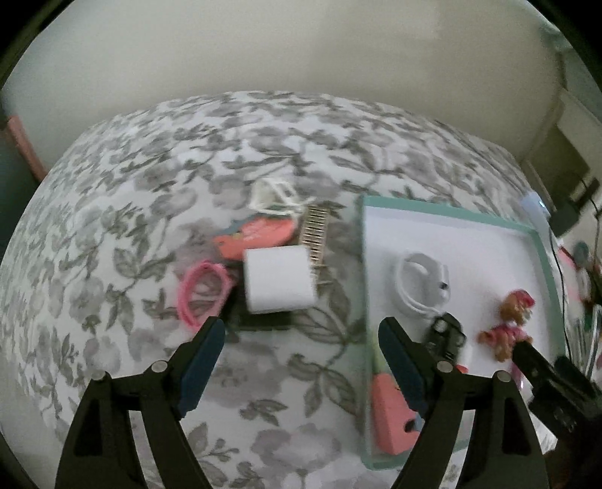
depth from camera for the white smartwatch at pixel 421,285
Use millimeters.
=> About 194 mm.
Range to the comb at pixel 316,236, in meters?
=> It's 0.204 m away.
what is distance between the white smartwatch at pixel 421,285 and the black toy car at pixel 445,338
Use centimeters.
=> It's about 6.1 cm.
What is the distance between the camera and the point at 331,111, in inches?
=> Close to 13.3 in.
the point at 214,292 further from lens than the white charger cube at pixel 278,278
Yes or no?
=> Yes
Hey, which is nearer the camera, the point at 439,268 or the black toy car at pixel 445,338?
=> I'd say the black toy car at pixel 445,338.
